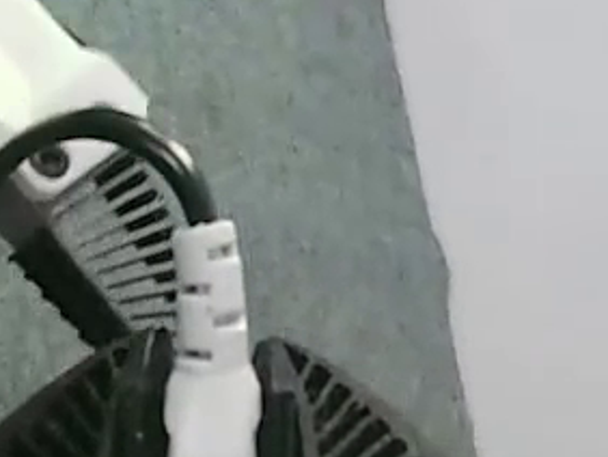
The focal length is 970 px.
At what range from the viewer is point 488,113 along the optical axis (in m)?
0.66

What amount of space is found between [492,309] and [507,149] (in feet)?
0.35

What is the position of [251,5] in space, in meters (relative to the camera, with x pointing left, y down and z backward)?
(0.034, -0.143, -0.622)

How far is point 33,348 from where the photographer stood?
0.42m

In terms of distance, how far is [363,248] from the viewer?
606mm

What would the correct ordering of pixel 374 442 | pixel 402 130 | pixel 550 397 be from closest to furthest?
1. pixel 374 442
2. pixel 550 397
3. pixel 402 130

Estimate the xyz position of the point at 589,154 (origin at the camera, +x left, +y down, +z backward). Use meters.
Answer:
(-0.174, -0.045, -0.596)

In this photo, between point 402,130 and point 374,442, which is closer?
point 374,442

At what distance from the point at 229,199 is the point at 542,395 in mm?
223

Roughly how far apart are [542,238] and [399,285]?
0.09 meters

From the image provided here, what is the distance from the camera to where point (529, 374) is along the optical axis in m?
0.60

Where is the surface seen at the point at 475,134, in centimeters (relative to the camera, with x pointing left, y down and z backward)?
(-11.7, -6.4, -66.2)

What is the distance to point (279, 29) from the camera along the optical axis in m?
0.63

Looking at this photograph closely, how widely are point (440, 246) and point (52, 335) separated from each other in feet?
1.03

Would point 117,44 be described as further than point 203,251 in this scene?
Yes

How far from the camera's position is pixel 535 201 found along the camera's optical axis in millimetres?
617

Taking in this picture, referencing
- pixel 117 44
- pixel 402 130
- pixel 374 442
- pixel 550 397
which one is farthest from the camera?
pixel 402 130

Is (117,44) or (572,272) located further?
(572,272)

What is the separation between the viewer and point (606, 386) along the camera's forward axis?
56.0 centimetres

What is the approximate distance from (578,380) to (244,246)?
0.21 meters

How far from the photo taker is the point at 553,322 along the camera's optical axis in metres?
0.59

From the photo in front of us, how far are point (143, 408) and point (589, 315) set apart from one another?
19.73 inches

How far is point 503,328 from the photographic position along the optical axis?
616 millimetres
